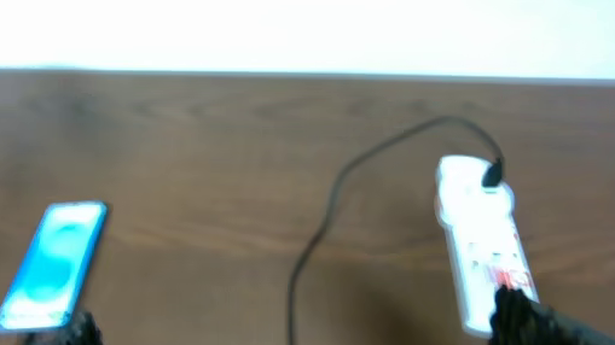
Where, right or left, would the phone seen at 41,297 be in a left-right mirrored copy of the picture?
Answer:
Right
Which side of the small black plug seen at 493,176, right or left in the camera view, faces away from the phone seen at 41,297?
Answer:
Right
Turn this picture through a full turn: is the small black plug seen at 493,176 then on the right or left of it?
Answer:
Right
